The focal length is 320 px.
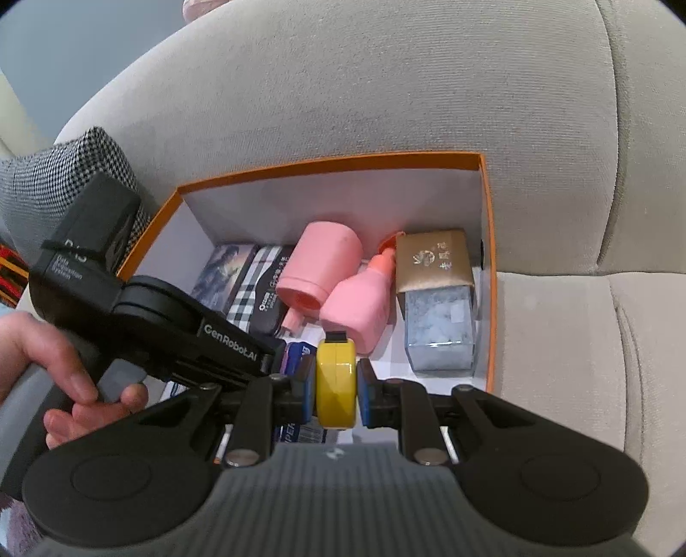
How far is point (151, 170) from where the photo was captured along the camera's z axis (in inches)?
13.29

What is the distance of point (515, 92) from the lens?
18.3cm

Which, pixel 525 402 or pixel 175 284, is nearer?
pixel 525 402

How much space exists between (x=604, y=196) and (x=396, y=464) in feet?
0.934

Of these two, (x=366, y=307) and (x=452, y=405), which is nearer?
(x=452, y=405)

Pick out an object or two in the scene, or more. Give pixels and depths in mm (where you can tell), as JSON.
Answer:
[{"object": "houndstooth cushion", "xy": [64, 180]}, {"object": "yellow tape measure", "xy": [337, 372], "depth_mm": 127}]

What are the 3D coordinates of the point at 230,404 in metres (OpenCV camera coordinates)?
(-0.033, 0.032, 0.084)

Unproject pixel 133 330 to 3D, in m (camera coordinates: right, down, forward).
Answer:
(-0.102, 0.018, 0.130)

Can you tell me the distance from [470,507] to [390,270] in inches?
9.90

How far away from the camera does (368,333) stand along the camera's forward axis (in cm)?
24.6

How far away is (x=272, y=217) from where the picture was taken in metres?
0.310

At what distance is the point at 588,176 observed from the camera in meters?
0.197

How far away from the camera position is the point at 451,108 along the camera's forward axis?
0.687 ft

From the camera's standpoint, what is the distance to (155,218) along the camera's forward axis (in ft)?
0.936

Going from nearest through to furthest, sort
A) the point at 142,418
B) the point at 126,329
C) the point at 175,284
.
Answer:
the point at 142,418
the point at 126,329
the point at 175,284

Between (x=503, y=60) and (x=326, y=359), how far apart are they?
244 millimetres

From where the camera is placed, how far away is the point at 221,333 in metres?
0.151

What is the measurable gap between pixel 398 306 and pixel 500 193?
138 millimetres
